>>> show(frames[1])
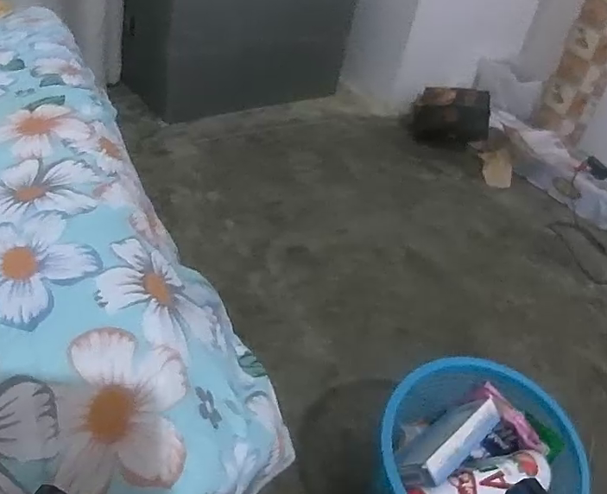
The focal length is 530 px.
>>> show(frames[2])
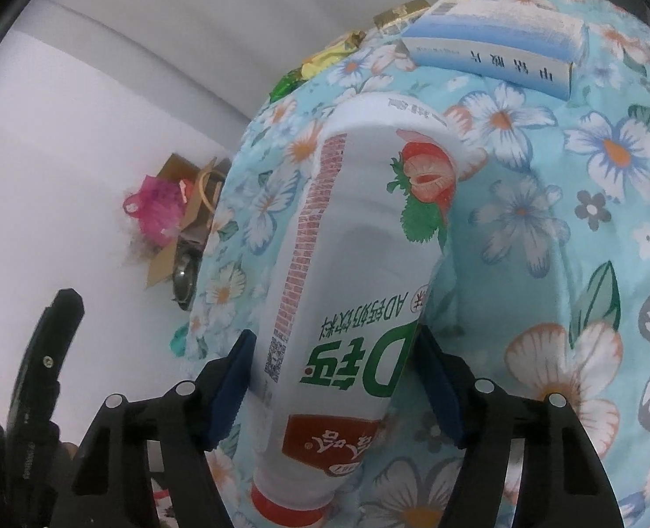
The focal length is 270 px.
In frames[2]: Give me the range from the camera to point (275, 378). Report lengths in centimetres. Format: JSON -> {"value_cm": 9}
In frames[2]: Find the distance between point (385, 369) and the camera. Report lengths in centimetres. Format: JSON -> {"value_cm": 8}
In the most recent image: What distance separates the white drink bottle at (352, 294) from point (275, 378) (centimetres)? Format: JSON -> {"value_cm": 4}
